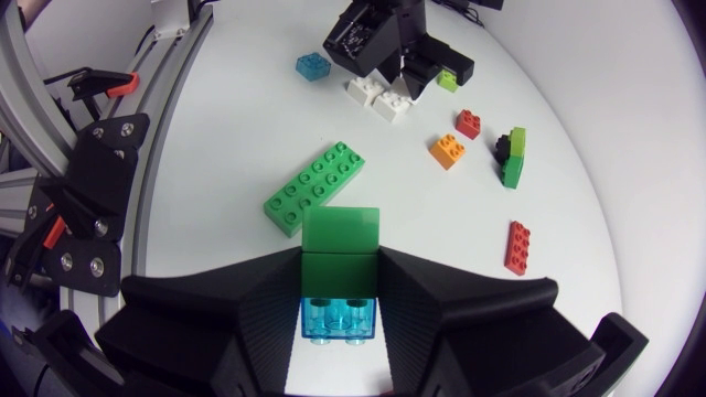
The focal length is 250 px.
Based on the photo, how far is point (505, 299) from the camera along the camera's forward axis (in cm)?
3.5

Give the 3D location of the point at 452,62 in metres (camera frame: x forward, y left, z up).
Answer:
(0.184, -0.095, 0.108)

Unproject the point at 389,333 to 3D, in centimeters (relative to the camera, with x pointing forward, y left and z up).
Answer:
(7.5, -1.6, -5.1)

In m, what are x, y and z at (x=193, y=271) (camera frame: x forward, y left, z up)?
(0.164, 0.117, -0.067)

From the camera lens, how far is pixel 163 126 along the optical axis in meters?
0.202

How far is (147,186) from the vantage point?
6.62 inches

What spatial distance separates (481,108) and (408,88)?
0.651 ft

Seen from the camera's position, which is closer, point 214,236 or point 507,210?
point 214,236

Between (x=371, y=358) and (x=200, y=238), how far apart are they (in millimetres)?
168

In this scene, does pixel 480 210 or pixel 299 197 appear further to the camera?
pixel 480 210

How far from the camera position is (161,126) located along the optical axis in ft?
0.646

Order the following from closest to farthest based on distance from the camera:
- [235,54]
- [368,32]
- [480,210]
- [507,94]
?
1. [368,32]
2. [480,210]
3. [235,54]
4. [507,94]

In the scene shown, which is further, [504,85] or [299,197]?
[504,85]

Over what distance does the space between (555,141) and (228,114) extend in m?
0.653

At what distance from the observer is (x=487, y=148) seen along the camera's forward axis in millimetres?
322

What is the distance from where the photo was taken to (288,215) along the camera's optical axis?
7.35 inches

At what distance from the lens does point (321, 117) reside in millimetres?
267

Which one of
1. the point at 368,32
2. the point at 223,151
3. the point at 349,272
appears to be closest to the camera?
the point at 349,272

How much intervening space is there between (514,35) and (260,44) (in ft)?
2.767

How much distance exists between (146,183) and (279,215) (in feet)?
0.412

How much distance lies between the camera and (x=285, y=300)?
7.2 centimetres

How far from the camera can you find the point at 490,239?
0.805 ft

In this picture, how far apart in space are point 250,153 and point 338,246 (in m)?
0.162
